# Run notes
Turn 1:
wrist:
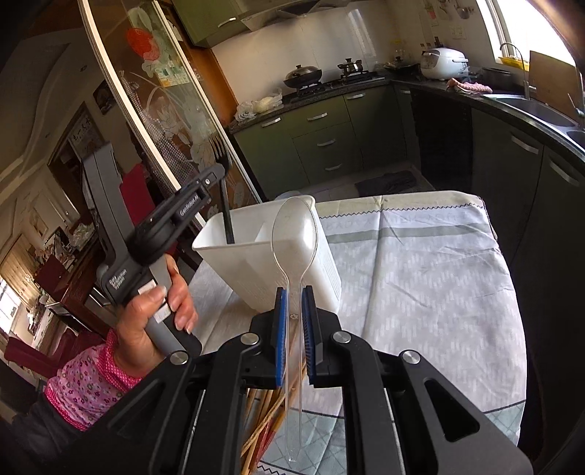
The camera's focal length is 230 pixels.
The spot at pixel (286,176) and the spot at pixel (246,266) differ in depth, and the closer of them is the spot at pixel (246,266).
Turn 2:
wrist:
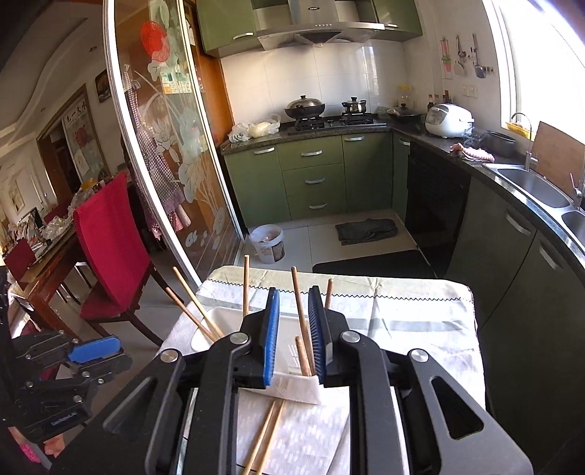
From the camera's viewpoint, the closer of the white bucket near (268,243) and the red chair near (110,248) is the red chair.
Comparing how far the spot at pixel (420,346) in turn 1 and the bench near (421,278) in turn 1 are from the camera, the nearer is the spot at pixel (420,346) in turn 1.
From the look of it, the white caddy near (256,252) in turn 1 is 0.21 metres from the camera.
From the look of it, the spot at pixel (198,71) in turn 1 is 1.25 metres from the camera.
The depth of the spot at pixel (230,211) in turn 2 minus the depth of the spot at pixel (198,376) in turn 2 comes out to 1.63 metres.
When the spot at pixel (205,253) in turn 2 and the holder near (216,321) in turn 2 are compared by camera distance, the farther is the spot at pixel (205,253) in turn 2.
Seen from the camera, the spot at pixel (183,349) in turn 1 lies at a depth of 0.18 metres.
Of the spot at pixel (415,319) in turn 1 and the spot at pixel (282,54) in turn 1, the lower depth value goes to the spot at pixel (415,319) in turn 1.
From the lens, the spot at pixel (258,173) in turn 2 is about 1.62 metres away.
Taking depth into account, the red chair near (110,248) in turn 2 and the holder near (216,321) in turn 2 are 0.93 metres apart.
